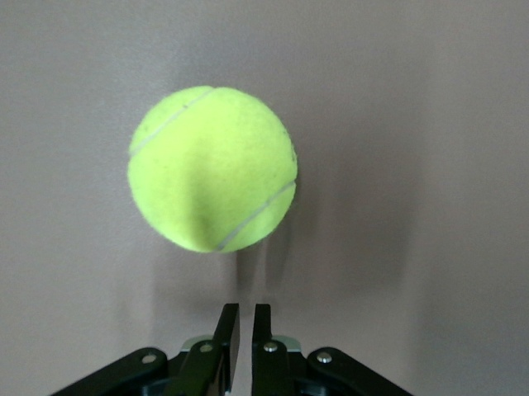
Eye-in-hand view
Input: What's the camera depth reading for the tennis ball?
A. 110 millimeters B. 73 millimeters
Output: A
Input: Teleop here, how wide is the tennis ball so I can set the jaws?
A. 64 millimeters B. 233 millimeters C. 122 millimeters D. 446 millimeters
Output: A
